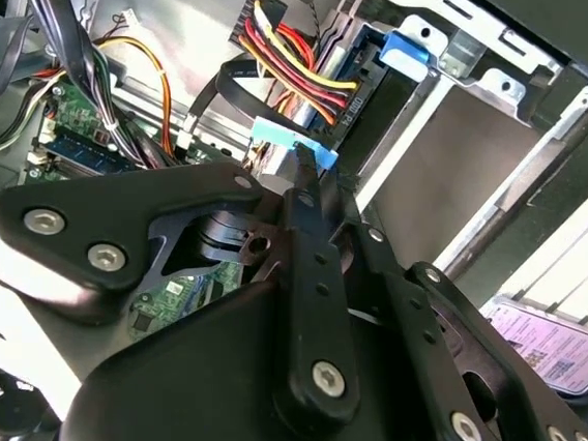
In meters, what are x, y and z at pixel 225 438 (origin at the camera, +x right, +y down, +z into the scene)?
(-0.010, 0.030, 0.057)

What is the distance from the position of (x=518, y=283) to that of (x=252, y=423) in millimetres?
391

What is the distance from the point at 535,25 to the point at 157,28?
24.1 cm

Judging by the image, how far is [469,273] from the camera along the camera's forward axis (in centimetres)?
16.6

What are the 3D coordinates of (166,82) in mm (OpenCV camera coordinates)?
(-87, -94, 274)

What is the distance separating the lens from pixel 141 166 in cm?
26.5

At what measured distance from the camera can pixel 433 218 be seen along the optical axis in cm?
23.3

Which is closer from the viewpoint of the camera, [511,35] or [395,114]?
[511,35]

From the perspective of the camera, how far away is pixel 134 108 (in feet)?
0.979

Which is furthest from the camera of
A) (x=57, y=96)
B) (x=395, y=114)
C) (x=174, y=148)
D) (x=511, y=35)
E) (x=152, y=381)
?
(x=57, y=96)

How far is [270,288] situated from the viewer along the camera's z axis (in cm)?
8.9

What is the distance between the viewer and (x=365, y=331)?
0.089 meters

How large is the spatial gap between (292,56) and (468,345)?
4.34 inches

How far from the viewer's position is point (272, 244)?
0.375 ft

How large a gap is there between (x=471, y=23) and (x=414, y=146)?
0.175 meters

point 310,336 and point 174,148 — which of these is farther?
point 174,148

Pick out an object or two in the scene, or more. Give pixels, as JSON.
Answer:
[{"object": "flat black disk wire", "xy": [226, 79]}]

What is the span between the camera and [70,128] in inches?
11.75
